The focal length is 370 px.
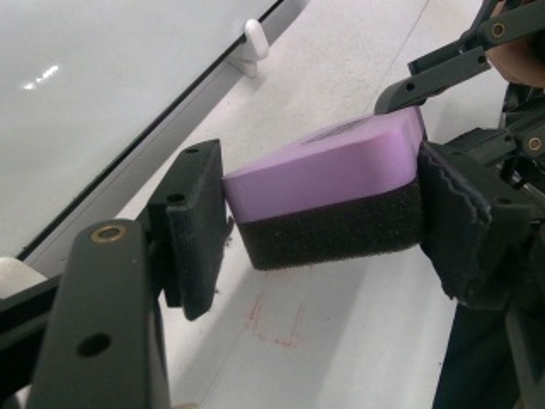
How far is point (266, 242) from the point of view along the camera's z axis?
99 millimetres

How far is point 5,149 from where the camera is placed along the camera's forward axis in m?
0.128

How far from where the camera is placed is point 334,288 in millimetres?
200

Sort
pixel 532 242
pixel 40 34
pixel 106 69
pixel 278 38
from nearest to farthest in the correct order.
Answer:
pixel 532 242 < pixel 40 34 < pixel 106 69 < pixel 278 38

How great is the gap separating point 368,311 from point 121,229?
0.156 metres

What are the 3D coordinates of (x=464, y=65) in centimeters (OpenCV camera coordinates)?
(7.1, -5.1, 13.2)

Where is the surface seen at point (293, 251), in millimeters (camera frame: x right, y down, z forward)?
(6, 12, 98)

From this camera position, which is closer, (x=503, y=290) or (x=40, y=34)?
(x=503, y=290)

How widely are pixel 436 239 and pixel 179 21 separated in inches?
6.13

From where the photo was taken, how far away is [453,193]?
76mm

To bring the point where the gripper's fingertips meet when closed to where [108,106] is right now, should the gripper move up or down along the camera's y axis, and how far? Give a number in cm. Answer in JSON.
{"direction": "up", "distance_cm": 3.5}

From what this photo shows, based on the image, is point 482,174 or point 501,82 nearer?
point 482,174

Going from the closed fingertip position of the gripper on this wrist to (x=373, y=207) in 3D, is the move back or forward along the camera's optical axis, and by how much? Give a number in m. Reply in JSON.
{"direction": "back", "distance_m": 0.018}

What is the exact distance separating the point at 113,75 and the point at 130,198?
0.193 feet

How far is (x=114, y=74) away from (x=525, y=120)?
0.170 meters

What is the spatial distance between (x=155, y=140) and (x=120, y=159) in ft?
0.139

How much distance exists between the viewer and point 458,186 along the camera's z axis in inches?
2.95

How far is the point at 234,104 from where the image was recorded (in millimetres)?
229

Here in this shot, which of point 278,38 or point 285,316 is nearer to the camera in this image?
point 285,316

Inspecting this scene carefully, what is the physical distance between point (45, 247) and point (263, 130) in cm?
13.0

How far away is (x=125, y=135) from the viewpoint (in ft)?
0.535

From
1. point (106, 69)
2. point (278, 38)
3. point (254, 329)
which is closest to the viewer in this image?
point (106, 69)

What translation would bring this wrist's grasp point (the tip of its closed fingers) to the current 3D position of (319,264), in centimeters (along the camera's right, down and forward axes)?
(1.4, 3.8, 9.6)

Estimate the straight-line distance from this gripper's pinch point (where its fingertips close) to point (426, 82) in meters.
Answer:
0.068

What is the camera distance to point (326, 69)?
0.269m

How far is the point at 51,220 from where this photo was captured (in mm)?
144

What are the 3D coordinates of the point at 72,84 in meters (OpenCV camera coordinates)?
(-0.074, -0.045, 0.142)
